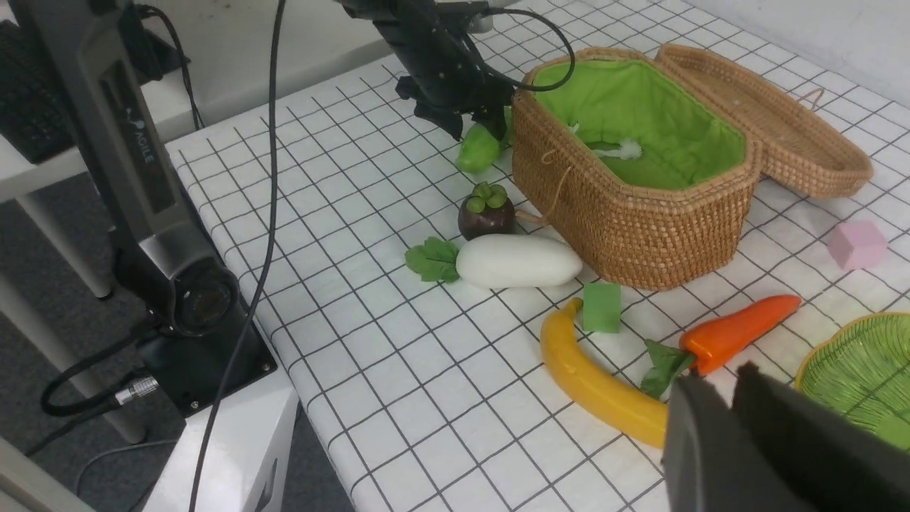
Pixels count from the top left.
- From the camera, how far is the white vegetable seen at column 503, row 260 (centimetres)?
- Roughly 64.9cm from the viewpoint.
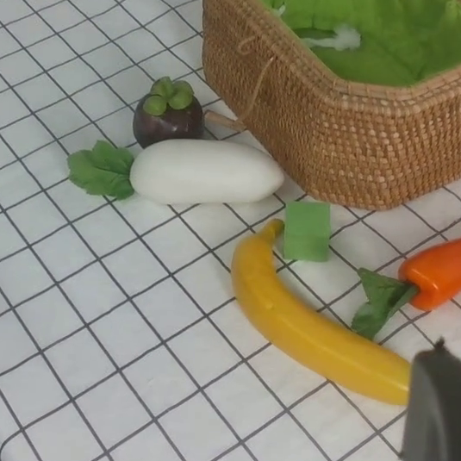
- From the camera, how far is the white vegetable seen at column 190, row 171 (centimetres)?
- Roughly 64.3cm from the viewpoint.
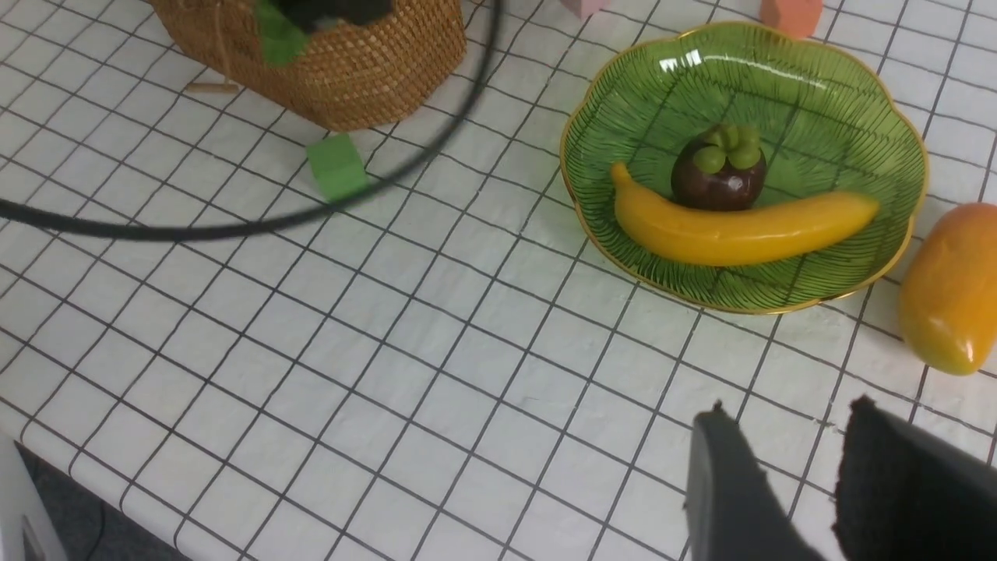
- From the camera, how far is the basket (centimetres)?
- Roughly 53.1cm from the viewpoint.
